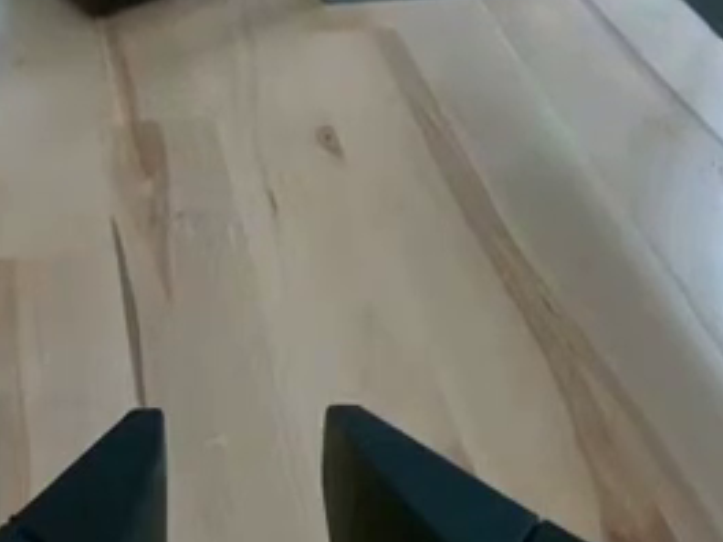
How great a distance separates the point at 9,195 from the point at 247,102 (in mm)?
100

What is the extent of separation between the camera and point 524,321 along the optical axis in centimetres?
28.9

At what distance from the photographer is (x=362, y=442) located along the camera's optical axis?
95mm

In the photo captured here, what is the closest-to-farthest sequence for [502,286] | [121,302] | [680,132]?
[121,302] → [502,286] → [680,132]

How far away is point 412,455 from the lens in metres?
0.093

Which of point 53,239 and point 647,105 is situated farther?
point 647,105

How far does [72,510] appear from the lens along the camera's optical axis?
2.86 inches

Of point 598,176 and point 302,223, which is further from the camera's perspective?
point 598,176

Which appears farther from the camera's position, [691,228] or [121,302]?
[691,228]

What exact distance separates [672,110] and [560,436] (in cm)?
16.9

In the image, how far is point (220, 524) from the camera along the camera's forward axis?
0.738ft

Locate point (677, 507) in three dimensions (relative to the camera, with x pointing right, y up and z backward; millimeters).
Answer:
(81, -62, -252)

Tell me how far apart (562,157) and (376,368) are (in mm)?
125

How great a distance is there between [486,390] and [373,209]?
7.9cm

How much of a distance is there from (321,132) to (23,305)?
0.132m

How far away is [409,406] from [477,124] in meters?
0.136

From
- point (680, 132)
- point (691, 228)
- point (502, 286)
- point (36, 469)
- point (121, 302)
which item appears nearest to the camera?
point (36, 469)

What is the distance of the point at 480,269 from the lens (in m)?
0.302

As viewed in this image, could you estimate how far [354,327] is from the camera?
0.277 m

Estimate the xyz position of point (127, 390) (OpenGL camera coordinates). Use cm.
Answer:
(-6.7, -3.4, -24.9)

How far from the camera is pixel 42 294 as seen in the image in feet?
0.877

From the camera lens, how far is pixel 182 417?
0.245 m

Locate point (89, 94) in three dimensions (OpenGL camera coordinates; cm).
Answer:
(-10.6, 6.9, -33.8)
